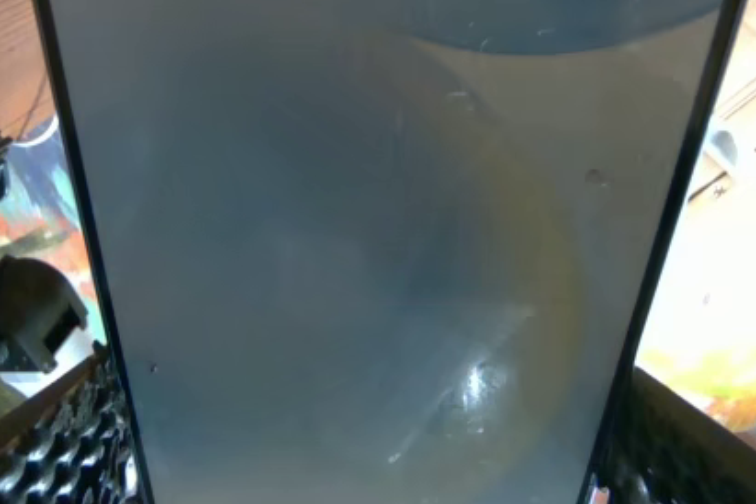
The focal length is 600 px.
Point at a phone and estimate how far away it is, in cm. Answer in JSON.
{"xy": [389, 39], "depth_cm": 6.6}
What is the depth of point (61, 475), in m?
0.074
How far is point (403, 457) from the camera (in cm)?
8.9
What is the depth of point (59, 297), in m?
0.495
